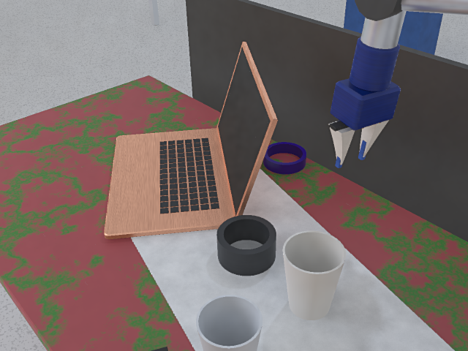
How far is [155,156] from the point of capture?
111.4 centimetres

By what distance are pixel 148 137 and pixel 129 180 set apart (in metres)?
0.17

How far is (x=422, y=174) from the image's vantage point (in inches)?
43.47

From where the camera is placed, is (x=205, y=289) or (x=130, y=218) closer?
(x=205, y=289)

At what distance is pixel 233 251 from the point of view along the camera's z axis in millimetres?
808

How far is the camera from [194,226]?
91.7cm

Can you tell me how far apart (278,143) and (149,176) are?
11.54 inches

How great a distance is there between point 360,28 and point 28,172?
221.2 centimetres

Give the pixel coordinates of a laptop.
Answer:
(193, 166)

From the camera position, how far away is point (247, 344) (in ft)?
1.98

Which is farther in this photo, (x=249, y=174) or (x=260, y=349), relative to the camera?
(x=249, y=174)

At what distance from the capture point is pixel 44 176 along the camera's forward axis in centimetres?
108.3

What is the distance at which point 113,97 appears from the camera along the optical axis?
54.76 inches

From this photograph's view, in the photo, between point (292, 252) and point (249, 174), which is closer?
point (292, 252)

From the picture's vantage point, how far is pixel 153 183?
1030 millimetres

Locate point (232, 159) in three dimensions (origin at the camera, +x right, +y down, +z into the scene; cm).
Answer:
(-0.4, -3.1, 101.7)

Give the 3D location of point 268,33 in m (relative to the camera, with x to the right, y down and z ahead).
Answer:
(0.088, -0.360, 1.291)

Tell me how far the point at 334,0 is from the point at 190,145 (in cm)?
356.7

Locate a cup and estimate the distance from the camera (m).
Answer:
[308, 285], 0.700 m
